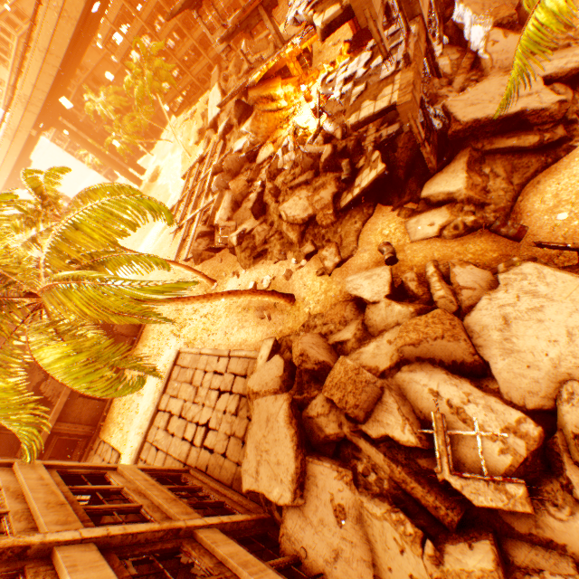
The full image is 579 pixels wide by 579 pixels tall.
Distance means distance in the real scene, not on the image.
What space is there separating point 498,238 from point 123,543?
13.1m

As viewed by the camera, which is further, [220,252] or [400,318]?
[220,252]

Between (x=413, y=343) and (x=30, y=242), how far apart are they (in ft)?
62.6

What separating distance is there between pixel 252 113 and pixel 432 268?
70.0ft

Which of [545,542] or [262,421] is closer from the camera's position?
[545,542]

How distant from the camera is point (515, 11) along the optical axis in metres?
11.8

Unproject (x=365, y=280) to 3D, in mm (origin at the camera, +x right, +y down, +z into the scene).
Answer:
(2841, -319, 10758)

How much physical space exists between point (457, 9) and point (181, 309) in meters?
22.9

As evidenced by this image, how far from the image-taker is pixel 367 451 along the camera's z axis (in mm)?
7234

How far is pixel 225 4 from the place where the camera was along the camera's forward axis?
39.3m

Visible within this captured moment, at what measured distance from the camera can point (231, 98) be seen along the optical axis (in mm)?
22578

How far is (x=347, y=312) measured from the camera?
11.2 metres

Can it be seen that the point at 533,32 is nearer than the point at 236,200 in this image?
Yes

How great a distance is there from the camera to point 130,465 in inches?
425

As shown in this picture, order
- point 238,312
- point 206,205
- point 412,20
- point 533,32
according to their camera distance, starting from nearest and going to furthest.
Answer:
point 533,32, point 412,20, point 238,312, point 206,205

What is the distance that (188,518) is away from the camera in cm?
744

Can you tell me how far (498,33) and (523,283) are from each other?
426 inches

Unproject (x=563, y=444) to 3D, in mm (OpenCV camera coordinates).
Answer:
(5162, 2927, 5461)

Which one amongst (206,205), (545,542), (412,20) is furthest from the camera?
(206,205)

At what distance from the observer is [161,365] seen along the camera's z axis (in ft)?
62.4

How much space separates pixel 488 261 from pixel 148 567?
43.4 feet

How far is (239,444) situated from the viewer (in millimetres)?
11836

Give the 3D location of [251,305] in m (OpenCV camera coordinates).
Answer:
(-2.08, 0.86, 15.66)
